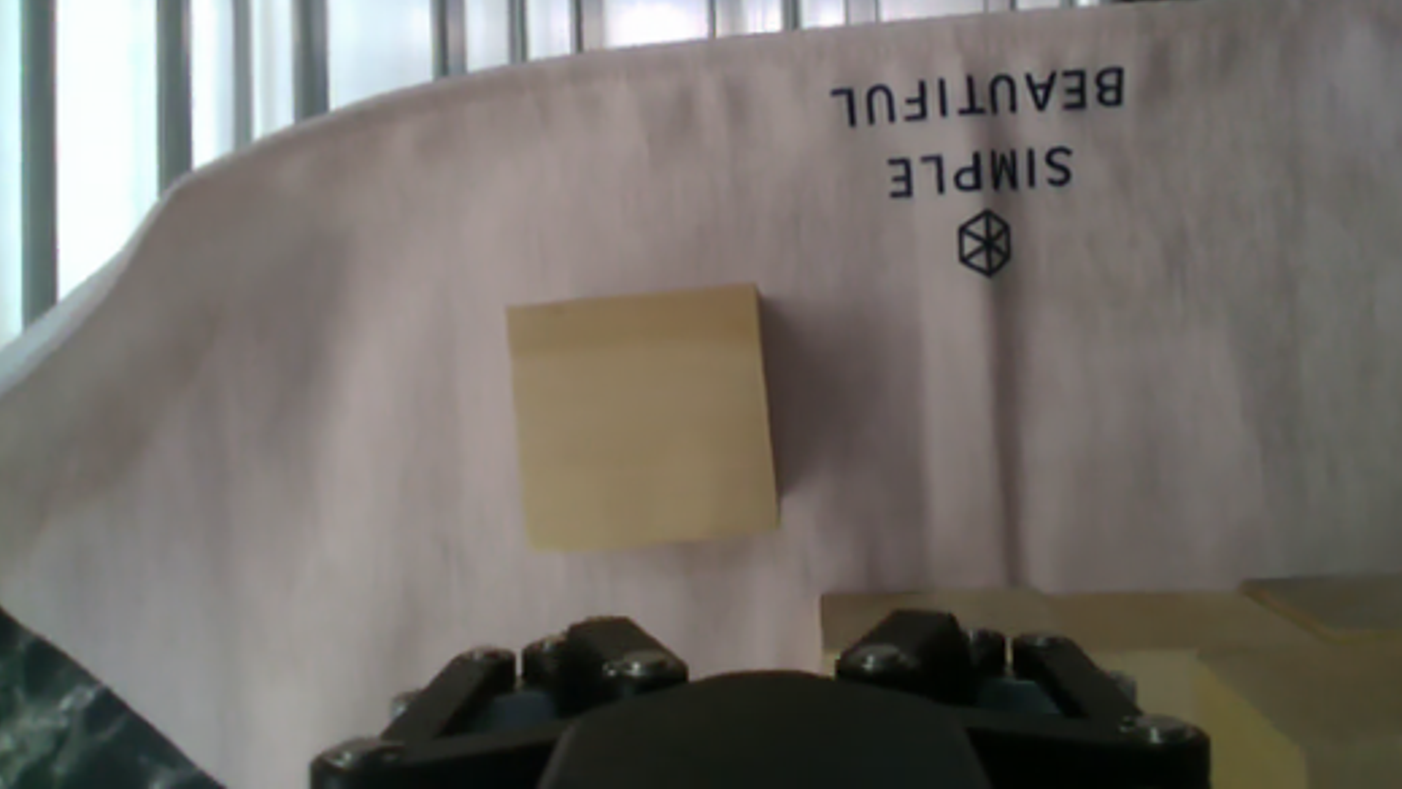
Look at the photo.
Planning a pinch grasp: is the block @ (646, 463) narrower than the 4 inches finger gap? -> Yes
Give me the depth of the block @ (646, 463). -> Looks like 28.8 centimetres.
